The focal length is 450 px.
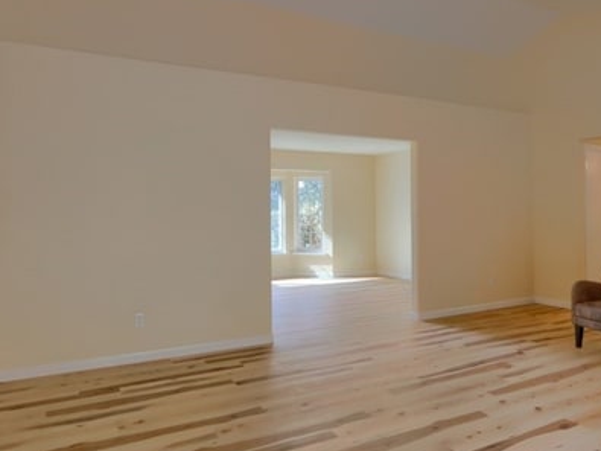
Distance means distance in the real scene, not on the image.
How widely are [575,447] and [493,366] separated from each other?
1255 millimetres

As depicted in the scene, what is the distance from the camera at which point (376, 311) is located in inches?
227

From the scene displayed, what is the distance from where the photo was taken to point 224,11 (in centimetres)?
401

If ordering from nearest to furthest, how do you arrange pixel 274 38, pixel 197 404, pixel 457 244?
pixel 197 404, pixel 274 38, pixel 457 244

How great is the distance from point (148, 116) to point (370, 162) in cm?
589

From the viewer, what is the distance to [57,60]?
3.59m

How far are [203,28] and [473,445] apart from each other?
379 centimetres

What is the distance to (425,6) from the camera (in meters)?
4.52

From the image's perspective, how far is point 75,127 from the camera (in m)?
3.66

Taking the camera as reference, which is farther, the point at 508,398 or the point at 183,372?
the point at 183,372

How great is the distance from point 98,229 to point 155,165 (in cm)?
72

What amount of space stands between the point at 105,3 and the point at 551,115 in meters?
5.39

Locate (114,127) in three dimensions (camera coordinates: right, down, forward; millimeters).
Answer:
(-1559, -828, 3782)

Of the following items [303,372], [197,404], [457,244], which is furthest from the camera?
[457,244]

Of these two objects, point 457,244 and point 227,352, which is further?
point 457,244

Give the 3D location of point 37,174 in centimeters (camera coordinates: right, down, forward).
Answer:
(-207, -40, 356)

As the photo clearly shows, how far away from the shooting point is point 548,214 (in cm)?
597

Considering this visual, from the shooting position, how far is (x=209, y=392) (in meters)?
3.24

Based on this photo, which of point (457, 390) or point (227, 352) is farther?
point (227, 352)

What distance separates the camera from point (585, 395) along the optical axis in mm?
3114

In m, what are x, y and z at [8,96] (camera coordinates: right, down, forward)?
(-2.24, -0.99, 3.45)

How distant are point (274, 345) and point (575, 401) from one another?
2486mm

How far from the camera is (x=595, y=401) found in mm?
3012
